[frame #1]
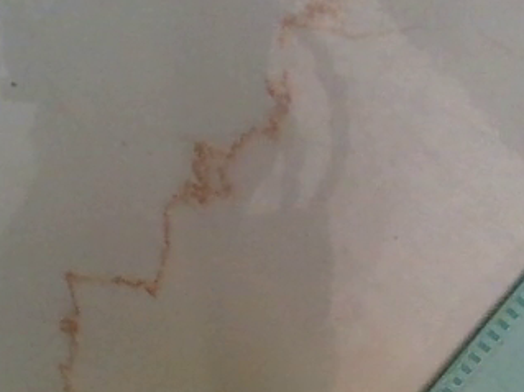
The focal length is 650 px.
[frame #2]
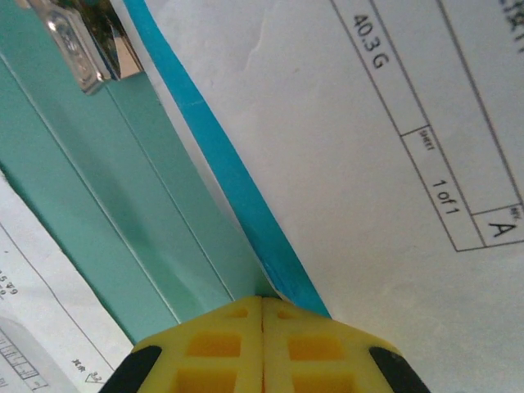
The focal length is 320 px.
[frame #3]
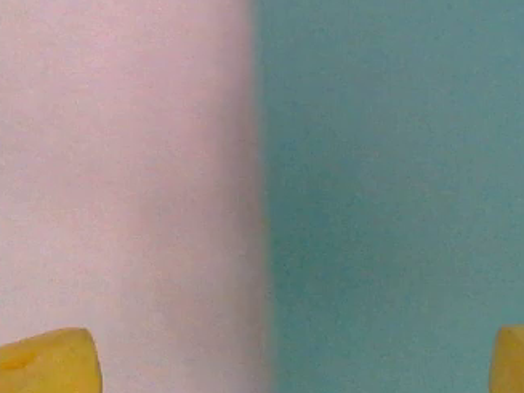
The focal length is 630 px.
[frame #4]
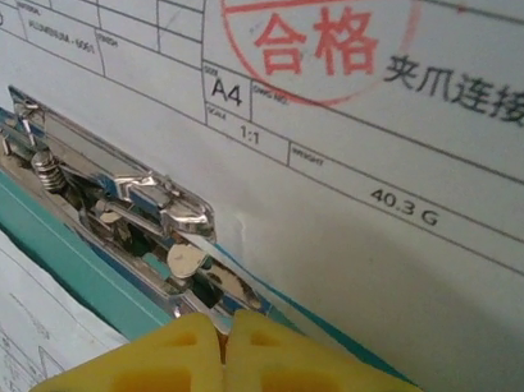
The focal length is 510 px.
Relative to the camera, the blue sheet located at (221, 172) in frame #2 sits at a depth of 2.8 in.
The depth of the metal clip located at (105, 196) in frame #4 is 4.3 in.
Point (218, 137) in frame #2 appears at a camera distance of 2.6 in.
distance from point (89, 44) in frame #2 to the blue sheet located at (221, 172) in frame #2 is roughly 1.4 in
